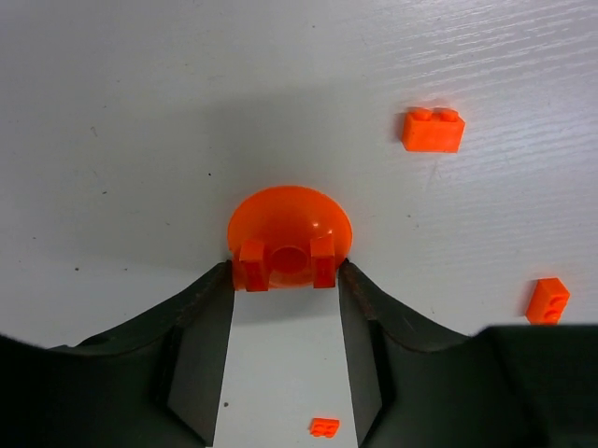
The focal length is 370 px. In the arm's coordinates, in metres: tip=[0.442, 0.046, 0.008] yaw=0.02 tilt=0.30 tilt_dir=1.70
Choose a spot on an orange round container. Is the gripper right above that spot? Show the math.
Orange round container: pixel (290, 232)
Where the gripper would land: (285, 269)
Error right in the picture ≈ 0.002 m
Error up in the picture ≈ 0.025 m
Picture right, in the arm's axes = (cos(yaw), sin(yaw)) = (cos(0.02), sin(0.02)) = (1.000, 0.020)
Picture up, in the arm's axes = (-sin(yaw), cos(yaw)) = (-0.020, 1.000)
Move = error right * picture right + error up * picture up = 0.002 * (1.000, 0.020) + 0.025 * (-0.020, 1.000) = (0.002, 0.025) m
New position = tip + move = (0.442, 0.046) + (0.002, 0.025) = (0.444, 0.071) m
Distance to move = sqrt(0.002^2 + 0.025^2) = 0.025 m
Lined up (within 0.02 m)? 0.025 >= 0.02, so no
